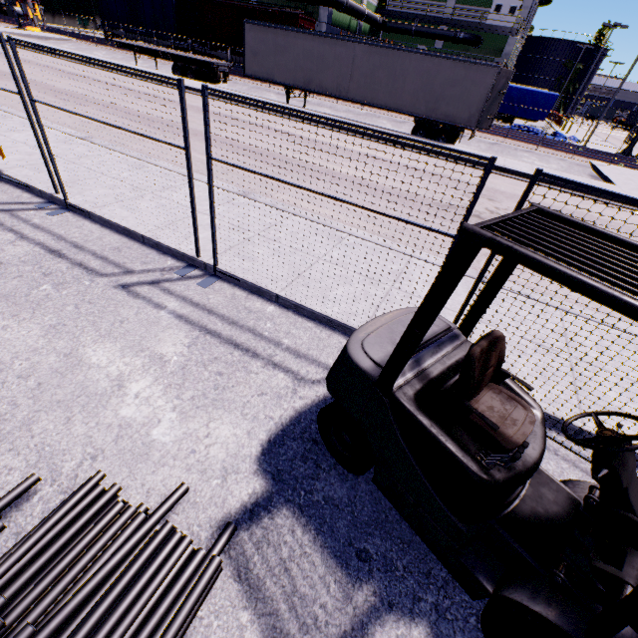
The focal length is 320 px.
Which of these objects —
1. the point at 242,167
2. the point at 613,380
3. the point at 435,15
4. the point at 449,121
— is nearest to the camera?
the point at 242,167

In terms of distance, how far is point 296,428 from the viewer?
9.78ft

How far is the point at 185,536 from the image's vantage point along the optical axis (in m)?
2.12

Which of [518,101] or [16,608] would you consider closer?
[16,608]

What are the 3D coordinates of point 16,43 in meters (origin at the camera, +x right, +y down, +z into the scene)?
(-21.95, -19.99, 23.14)

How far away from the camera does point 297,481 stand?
2.61 m

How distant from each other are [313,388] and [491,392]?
174cm

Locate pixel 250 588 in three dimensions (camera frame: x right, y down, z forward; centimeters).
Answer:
(-44, 174, 206)

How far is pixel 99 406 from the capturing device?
9.37 feet

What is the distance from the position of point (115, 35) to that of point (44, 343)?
49.5 m

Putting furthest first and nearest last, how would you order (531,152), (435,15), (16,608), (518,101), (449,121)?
(435,15), (518,101), (531,152), (449,121), (16,608)

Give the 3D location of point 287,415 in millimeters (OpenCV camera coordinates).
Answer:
(-303, 927, 3074)

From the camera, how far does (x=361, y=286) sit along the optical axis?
15.6ft

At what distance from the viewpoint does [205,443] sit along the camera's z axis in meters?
2.74

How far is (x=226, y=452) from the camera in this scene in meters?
2.71

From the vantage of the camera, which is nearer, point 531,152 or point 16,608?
point 16,608

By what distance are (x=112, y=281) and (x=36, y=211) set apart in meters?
2.60

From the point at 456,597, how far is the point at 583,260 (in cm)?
231

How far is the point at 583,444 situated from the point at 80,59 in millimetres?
31760

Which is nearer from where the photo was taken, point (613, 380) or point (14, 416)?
point (14, 416)

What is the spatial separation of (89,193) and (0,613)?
611 cm

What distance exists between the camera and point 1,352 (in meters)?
3.13

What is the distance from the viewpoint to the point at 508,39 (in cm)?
3631
